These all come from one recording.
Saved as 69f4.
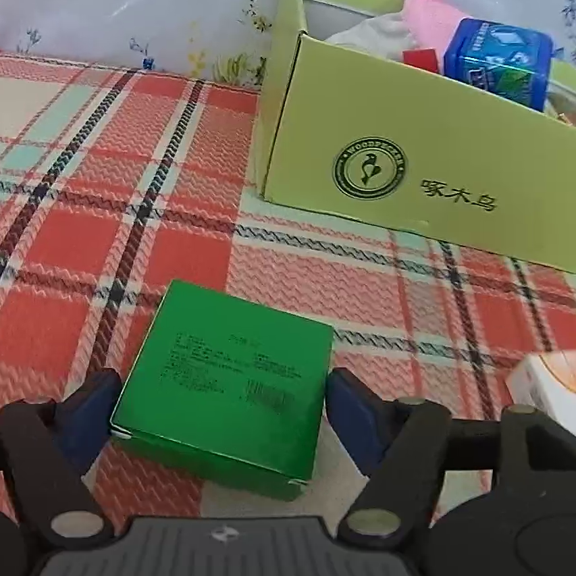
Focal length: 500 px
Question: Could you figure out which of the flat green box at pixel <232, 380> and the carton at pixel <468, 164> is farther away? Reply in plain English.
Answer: It's the carton.

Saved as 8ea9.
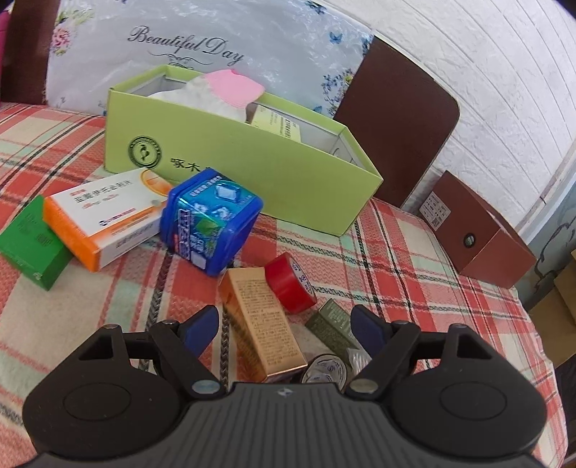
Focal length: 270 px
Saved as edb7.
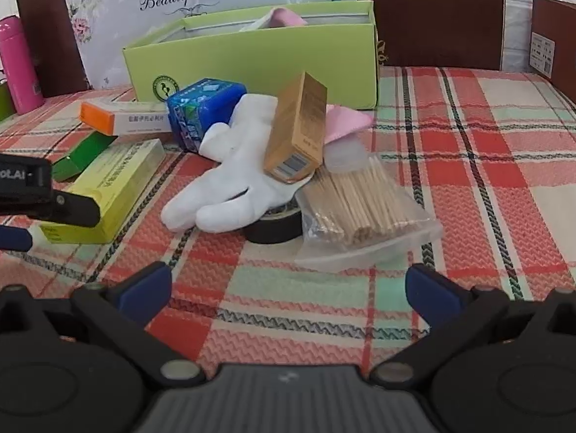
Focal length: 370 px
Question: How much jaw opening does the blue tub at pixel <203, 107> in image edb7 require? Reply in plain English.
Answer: I'd say 2.8 in.

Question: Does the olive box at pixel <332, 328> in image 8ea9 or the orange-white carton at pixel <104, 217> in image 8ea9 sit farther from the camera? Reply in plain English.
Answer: the olive box

